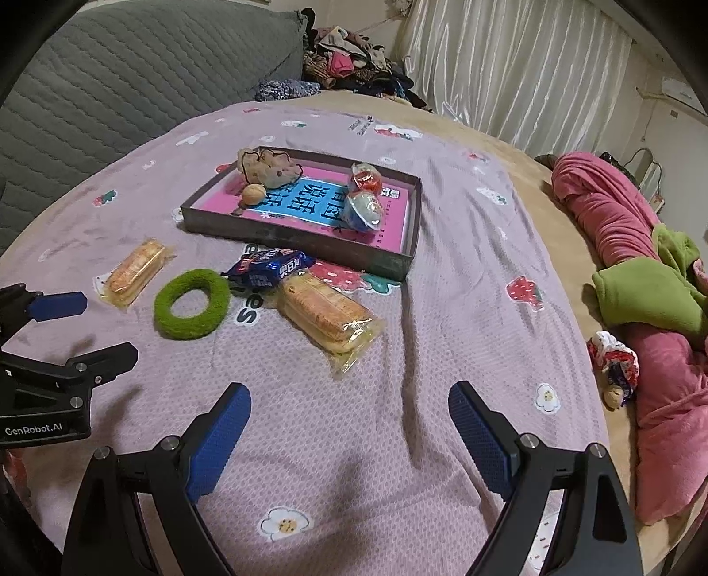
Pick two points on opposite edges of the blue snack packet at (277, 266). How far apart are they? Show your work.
Real size ≈ 9.0 cm
Opposite edges: (226, 276), (315, 260)
Size in pixels = √((315 − 226)² + (276 − 260)²) = 90 px
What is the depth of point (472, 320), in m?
0.265
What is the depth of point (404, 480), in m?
0.162
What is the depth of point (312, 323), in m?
0.215
